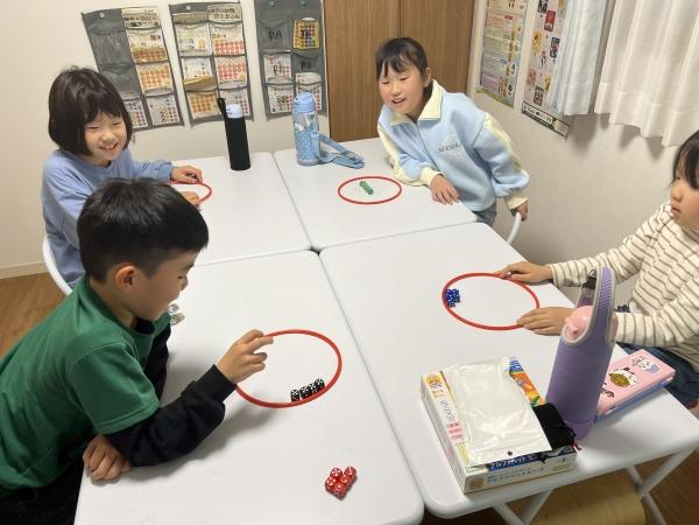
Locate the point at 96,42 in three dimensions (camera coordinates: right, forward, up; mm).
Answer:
(-1064, 2090, 922)

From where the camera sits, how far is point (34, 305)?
2.33 m

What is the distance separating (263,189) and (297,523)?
1216 millimetres

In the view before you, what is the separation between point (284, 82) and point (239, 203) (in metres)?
0.98

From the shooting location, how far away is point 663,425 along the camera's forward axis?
0.81 metres

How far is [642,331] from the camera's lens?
1.04 m

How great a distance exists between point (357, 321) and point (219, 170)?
107 cm

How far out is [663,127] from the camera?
1439mm

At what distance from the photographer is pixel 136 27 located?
2.09 m

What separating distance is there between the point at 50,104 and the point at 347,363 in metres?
1.10

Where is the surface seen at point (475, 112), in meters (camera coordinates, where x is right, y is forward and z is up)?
(0.42, 1.64, 0.49)

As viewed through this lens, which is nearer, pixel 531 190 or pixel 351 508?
pixel 351 508

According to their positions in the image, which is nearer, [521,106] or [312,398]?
[312,398]

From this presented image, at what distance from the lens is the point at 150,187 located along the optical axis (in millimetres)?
815

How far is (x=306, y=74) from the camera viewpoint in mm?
2346

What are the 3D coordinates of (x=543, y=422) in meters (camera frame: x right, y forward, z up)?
(0.28, 0.73, -0.23)

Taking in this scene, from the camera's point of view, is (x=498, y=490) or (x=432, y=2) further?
(x=432, y=2)

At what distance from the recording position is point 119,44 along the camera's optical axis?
2.11 metres

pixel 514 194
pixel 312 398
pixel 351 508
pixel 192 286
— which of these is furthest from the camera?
pixel 514 194

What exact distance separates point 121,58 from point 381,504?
7.01 feet

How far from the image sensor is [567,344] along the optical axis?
688 mm

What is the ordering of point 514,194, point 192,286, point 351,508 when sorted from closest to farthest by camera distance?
point 351,508 → point 192,286 → point 514,194

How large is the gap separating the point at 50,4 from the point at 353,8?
4.10ft
